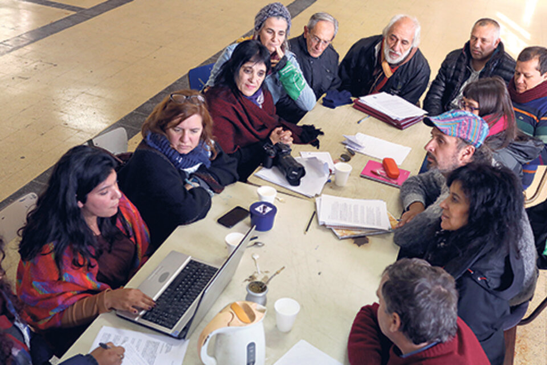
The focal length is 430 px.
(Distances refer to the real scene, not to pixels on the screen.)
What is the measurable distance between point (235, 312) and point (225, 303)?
0.36 metres

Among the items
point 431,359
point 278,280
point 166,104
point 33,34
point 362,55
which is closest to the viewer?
point 431,359

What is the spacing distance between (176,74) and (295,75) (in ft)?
8.42

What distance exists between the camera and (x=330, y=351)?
150cm

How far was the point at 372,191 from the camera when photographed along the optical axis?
8.05 feet

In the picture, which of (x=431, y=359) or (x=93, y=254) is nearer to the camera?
(x=431, y=359)

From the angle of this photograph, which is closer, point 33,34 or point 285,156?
point 285,156

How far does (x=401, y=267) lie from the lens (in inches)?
54.9

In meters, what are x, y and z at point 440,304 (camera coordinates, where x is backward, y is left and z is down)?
(-1.30, -0.51, 0.37)

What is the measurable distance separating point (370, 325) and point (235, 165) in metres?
1.36

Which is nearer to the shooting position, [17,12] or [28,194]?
[28,194]

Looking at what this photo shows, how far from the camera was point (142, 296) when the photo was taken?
5.19 ft

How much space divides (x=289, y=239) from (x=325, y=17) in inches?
87.3

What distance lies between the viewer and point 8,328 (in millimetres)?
1521

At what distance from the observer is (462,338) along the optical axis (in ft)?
4.39

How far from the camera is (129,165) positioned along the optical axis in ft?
7.16

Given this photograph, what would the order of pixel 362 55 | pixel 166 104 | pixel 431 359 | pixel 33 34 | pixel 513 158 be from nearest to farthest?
pixel 431 359 < pixel 166 104 < pixel 513 158 < pixel 362 55 < pixel 33 34

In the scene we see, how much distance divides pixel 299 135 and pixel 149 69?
125 inches

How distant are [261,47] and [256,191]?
1.05 meters

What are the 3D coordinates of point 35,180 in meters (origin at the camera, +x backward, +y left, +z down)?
(-3.43, 1.90, -0.02)

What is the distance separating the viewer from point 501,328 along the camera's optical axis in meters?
1.82

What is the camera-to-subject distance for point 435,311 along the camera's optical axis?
50.6 inches

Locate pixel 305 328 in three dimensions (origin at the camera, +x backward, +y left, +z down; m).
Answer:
(-1.58, -0.12, 0.54)
